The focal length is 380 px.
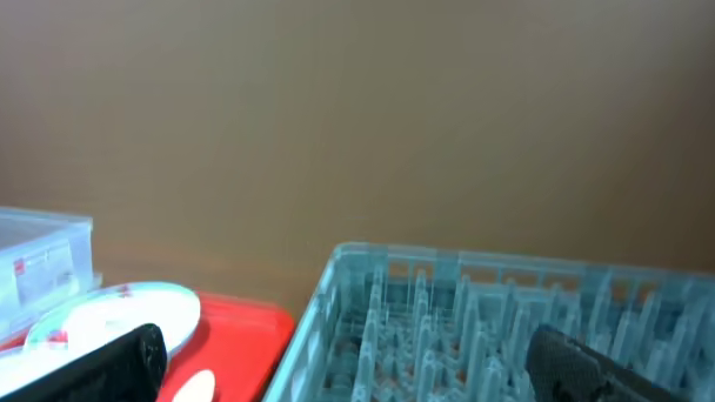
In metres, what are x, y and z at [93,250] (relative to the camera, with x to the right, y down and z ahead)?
(-0.503, 0.095, 0.706)

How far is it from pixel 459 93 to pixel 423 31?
103 mm

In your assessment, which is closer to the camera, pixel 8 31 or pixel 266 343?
pixel 266 343

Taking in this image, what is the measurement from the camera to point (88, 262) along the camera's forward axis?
1.841ft

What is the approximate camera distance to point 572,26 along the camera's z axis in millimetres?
519

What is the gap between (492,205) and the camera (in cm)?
59.9

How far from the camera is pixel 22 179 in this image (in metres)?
0.759

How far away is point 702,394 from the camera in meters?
0.392

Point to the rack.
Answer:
(505, 334)

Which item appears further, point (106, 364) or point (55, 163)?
point (55, 163)

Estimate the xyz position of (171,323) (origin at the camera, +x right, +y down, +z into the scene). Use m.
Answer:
(-0.237, 0.156, 0.474)

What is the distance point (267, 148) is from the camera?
25.35 inches

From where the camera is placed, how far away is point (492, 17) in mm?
534

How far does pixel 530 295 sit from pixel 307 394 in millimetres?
328

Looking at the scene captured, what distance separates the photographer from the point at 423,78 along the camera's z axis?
57.2 cm

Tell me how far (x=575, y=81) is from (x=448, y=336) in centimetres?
38.9

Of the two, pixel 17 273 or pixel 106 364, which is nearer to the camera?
pixel 106 364

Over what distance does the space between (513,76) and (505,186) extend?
0.159m
